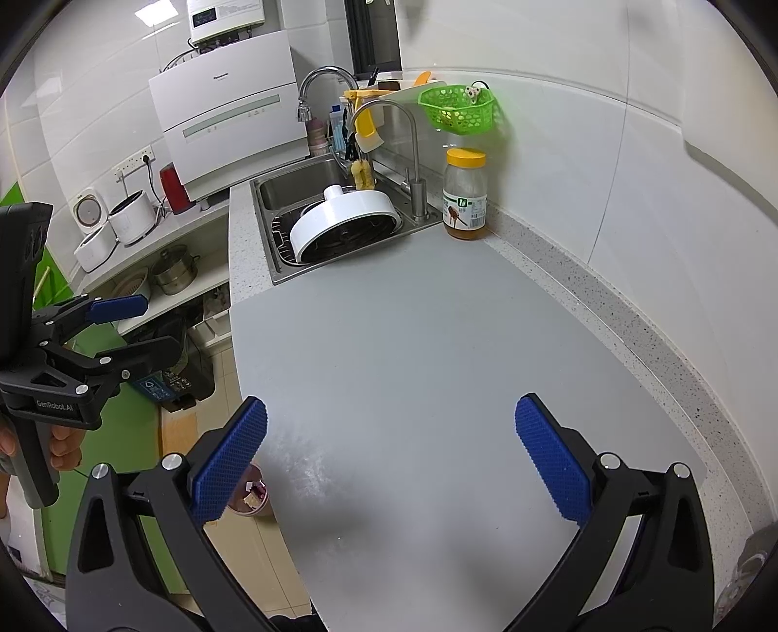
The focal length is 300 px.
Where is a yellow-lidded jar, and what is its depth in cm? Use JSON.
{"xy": [466, 181], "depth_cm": 48.6}
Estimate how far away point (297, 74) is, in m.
0.954
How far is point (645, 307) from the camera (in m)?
0.317
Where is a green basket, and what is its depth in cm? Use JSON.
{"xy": [444, 99], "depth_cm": 47.3}
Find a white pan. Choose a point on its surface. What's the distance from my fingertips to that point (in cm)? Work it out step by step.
Where the fingertips would meet: at (391, 396), depth ≈ 12.9 cm
White pan: at (339, 209), depth ≈ 48.8 cm
Forward = object depth − fingertip depth = 48.8 − 12.9 = 35.9 cm
Right of the fingertips ≈ -8.7 cm
Down from the fingertips ≈ -21.7 cm
Distance = √(forward² + right² + down²) = √(35.9² + (-8.7)² + (-21.7)²) = 42.8 cm
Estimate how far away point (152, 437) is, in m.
1.063
